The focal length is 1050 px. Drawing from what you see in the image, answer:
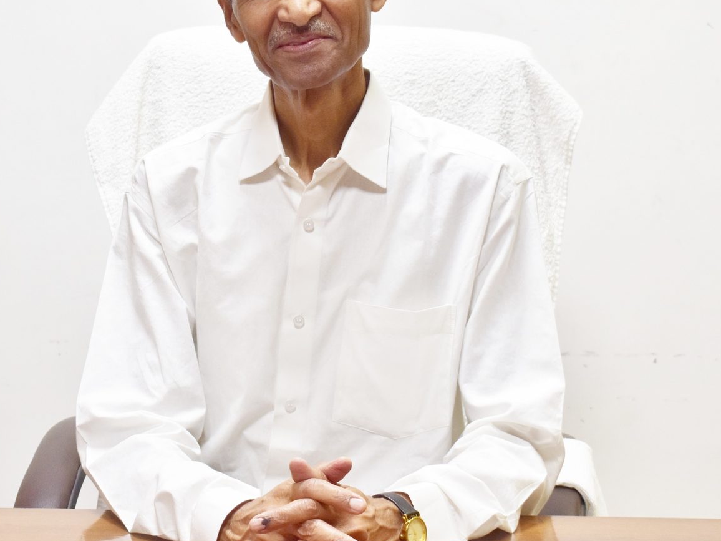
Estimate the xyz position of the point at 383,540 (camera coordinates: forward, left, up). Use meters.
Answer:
(0.93, -0.02, -0.24)

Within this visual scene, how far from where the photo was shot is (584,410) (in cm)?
210

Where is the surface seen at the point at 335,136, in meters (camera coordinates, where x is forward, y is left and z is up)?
(1.32, 0.03, 0.17)

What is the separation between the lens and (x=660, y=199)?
2021 millimetres

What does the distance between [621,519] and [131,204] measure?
0.69m

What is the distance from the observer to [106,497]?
3.54ft

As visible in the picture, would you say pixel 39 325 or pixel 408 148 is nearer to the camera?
pixel 408 148

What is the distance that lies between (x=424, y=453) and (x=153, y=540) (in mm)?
395

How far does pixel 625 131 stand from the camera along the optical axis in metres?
2.00

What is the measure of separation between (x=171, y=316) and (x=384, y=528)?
452mm

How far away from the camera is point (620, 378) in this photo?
209 cm

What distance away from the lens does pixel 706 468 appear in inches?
83.4

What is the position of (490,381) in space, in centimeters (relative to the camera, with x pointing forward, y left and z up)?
(121, -15, -13)

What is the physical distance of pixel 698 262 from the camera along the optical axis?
2.04 meters

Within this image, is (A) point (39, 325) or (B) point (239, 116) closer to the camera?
(B) point (239, 116)

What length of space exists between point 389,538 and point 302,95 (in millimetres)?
577

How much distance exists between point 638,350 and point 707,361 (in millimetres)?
137

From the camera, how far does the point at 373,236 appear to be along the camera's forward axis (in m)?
1.28

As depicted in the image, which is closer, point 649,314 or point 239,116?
point 239,116

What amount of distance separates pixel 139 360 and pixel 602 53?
1.14 metres

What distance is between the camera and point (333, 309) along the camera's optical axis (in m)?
1.28
